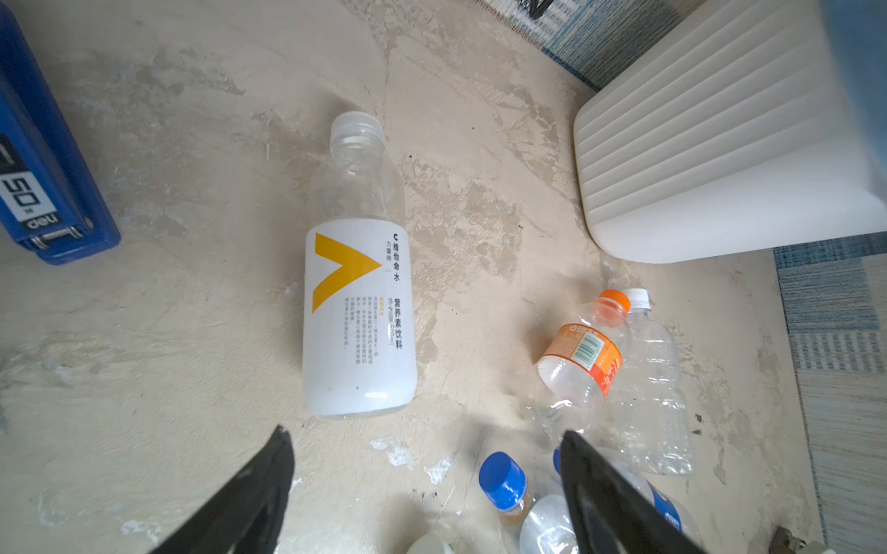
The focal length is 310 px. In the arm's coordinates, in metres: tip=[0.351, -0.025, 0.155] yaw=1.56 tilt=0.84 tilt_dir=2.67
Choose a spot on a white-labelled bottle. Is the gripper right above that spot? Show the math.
White-labelled bottle: at (358, 335)
Where the gripper would land: (360, 412)
Error right in the picture ≈ -0.003 m
Error up in the picture ≈ 0.035 m
Picture right, in the arm's axes = (cos(yaw), sin(yaw)) = (cos(1.56), sin(1.56)) = (0.011, 1.000)
Picture up, in the arm's axes = (-sin(yaw), cos(yaw)) = (-1.000, 0.011)
Move = error right × picture right + error up × picture up = -0.003 × (0.011, 1.000) + 0.035 × (-1.000, 0.011) = (-0.035, -0.003) m
New position = tip + move = (0.351, -0.025) + (-0.035, -0.003) = (0.316, -0.028) m
Length of the move = √((-0.035)² + (-0.003)²) = 0.035 m
Lined up (within 0.02 m)? 0.035 ≥ 0.02, so no
